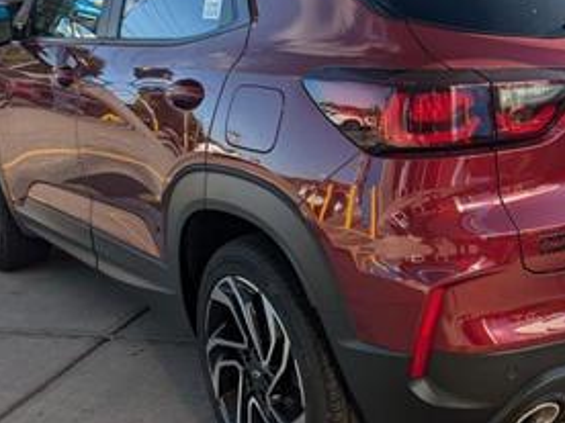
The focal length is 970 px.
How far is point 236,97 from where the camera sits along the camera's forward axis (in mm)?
2729

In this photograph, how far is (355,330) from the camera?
241 cm

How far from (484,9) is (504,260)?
0.62m

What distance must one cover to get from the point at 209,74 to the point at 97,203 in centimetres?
114

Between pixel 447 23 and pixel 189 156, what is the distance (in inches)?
39.1

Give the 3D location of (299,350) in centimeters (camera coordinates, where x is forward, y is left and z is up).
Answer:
(263, -5, -37)

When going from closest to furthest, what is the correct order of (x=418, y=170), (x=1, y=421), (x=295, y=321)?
(x=418, y=170), (x=295, y=321), (x=1, y=421)

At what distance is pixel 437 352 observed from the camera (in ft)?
7.41

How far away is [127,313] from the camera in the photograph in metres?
4.55

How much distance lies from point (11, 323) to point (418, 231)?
2.89 m

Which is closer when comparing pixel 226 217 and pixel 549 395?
pixel 549 395

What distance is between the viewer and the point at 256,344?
2.90 meters

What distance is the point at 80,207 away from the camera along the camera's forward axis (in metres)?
4.00

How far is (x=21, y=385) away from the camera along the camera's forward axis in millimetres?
3971

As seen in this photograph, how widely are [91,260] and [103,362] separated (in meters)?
0.42

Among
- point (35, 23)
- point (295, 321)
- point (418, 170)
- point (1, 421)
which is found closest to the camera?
point (418, 170)

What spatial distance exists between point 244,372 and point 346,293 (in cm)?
77

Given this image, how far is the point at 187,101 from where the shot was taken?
9.78 feet

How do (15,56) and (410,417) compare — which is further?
(15,56)

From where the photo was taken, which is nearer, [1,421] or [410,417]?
[410,417]

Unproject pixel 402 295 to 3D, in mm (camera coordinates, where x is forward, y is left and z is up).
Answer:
(2263, -280, -195)

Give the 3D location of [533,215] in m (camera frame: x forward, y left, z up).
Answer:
(2.18, -0.57, -0.01)

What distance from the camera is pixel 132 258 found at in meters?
3.63
